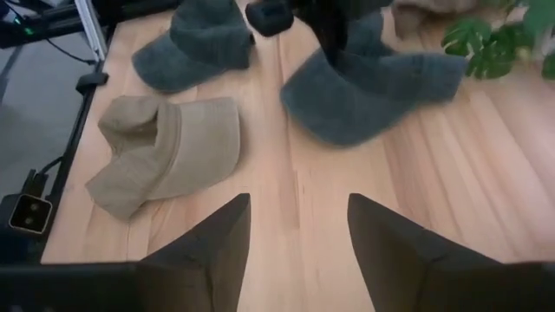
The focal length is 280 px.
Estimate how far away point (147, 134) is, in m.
0.371
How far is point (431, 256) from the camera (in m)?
0.062
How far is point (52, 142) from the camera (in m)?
0.451
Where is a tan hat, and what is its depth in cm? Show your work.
Pixel: (174, 141)
Edges: (162, 197), (164, 99)
Apparent span = √((164 - 162)² + (197 - 99)²) = 98 px
Physical span ≈ 12.7 cm
Distance = focal length · physical span / apparent span = 280 · 12.7 / 98 = 36.3 cm
